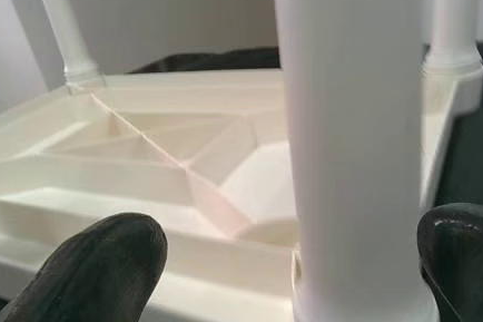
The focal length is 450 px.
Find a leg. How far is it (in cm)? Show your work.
Pixel: (352, 144)
Opposite edges: (294, 190), (418, 184)
Size in the image = √((418 − 294)² + (190 − 184)²) = 124 px
Real size ≈ 3.4 cm
Depth = focal length × real size ÷ size in the image = 450 × 3.4 ÷ 124 = 12.3 cm
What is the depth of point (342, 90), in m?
0.11
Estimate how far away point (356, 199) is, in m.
0.12
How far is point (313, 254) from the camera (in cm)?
13.5
